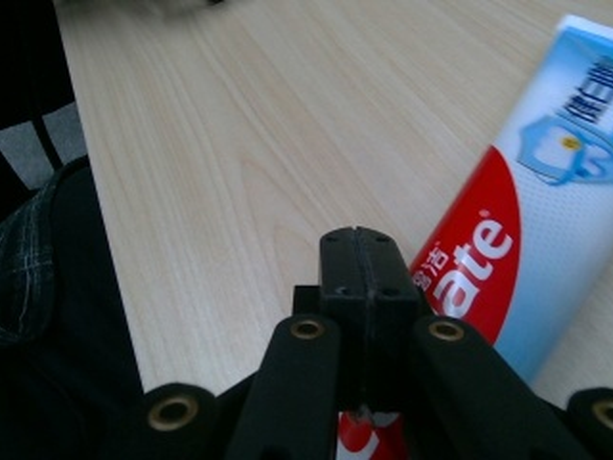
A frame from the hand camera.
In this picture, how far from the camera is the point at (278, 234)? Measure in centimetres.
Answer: The camera is 16.2 centimeters from the point at (278, 234).
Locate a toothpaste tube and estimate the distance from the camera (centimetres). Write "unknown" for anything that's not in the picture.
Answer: (610, 102), 13.3 centimeters
